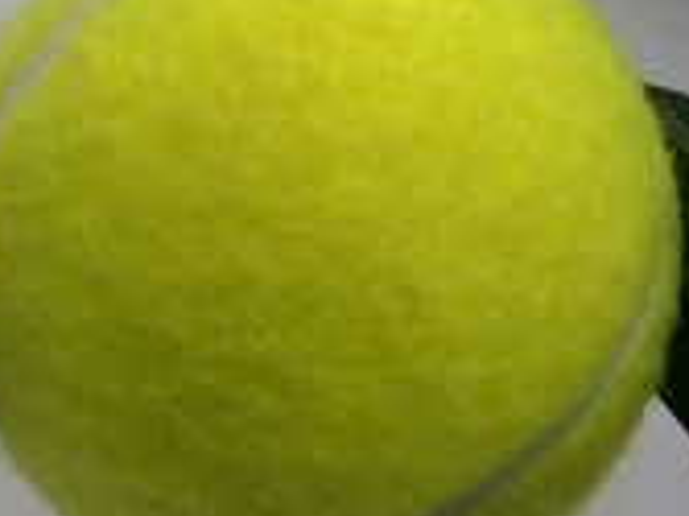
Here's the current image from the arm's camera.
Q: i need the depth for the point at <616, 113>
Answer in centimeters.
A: 8.3 cm.
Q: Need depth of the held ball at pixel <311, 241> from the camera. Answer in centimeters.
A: 7.1 cm.
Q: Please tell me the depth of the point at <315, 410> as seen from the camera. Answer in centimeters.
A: 7.3 cm.
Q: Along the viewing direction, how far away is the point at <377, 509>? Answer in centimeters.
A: 7.6 cm.
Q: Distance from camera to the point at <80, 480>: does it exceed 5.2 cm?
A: Yes.
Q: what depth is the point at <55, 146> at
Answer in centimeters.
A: 7.4 cm.
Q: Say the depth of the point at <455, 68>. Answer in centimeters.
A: 7.4 cm.
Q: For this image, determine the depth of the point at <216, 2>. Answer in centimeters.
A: 7.2 cm.
